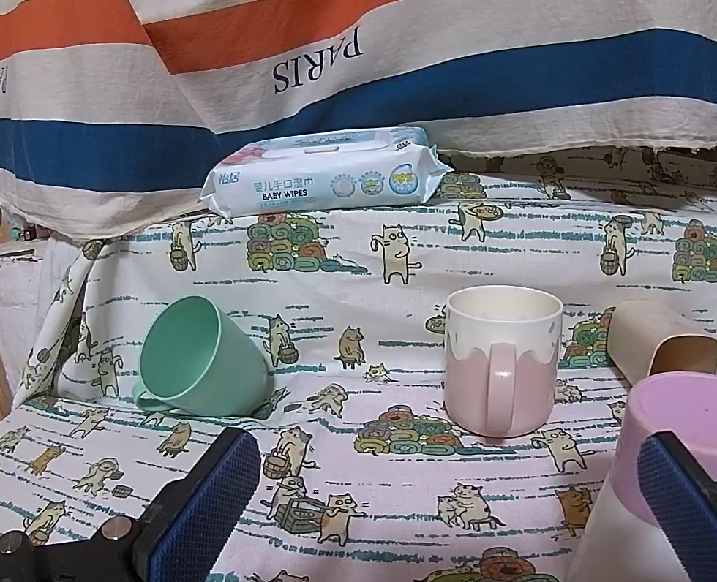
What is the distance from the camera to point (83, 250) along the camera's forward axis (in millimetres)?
386

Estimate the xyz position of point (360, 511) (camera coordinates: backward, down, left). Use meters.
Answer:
(-0.243, 0.129, 0.003)

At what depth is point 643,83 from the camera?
12.14 inches

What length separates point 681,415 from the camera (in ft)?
0.41

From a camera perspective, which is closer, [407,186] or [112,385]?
[407,186]

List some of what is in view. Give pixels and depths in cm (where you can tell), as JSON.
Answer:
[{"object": "mint cup", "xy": [200, 359]}, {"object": "pink drip-glaze mug", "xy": [501, 370], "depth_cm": 26.2}, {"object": "pink-and-white cup", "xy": [621, 572], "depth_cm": 12.3}]

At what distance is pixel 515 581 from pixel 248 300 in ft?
1.07

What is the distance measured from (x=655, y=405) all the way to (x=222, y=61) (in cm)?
47.1

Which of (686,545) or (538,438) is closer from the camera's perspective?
(686,545)

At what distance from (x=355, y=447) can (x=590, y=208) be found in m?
0.30

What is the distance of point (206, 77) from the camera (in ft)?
1.38

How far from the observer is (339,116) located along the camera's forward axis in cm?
46.0

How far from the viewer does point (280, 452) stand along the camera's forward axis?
294mm

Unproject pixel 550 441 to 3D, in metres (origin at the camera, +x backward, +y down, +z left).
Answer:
(-0.289, 0.110, -0.135)

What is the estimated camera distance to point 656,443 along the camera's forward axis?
88 mm

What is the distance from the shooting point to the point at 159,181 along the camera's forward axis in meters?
0.41

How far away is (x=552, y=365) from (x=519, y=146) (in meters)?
0.24

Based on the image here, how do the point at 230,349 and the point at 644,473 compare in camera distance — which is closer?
the point at 644,473
